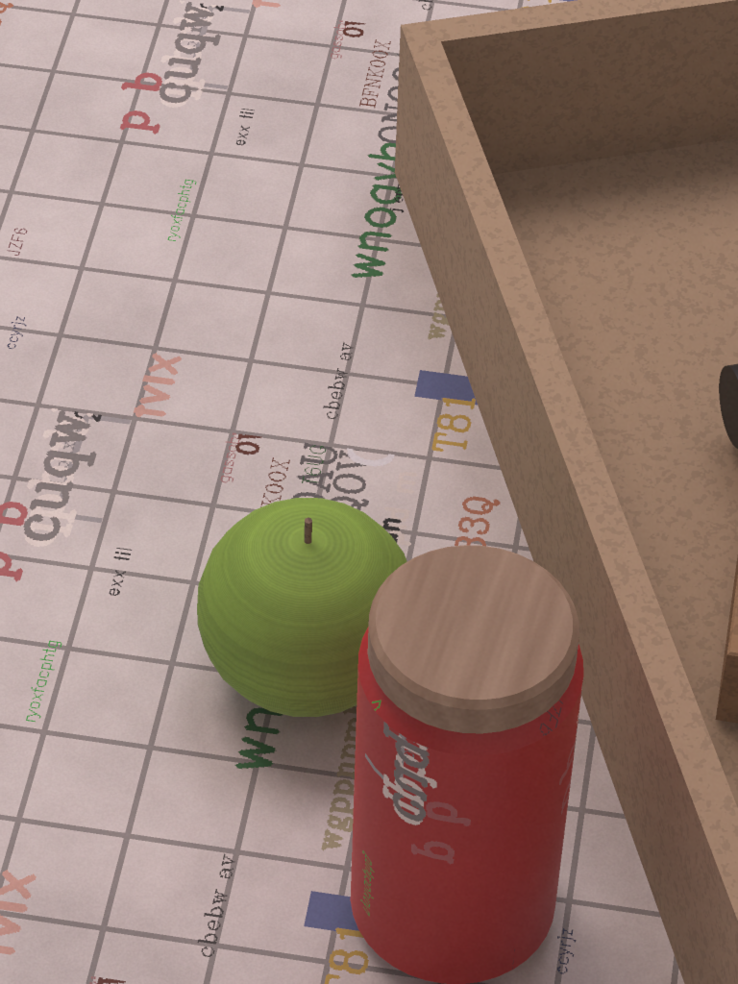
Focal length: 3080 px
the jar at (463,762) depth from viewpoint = 87.3 cm.
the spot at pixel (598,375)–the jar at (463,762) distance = 29.7 cm.
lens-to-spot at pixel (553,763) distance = 89.1 cm.
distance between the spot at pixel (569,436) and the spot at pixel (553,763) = 16.1 cm.
